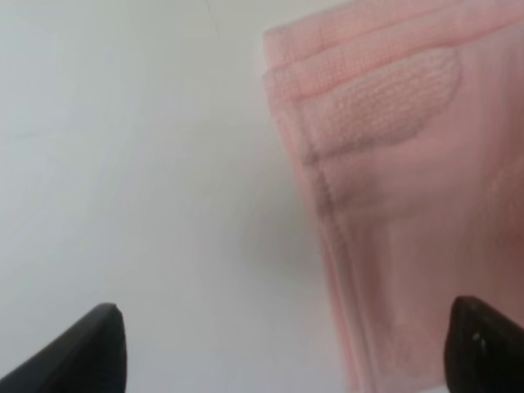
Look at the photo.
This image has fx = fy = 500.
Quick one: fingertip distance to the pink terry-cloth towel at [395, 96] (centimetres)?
7.5
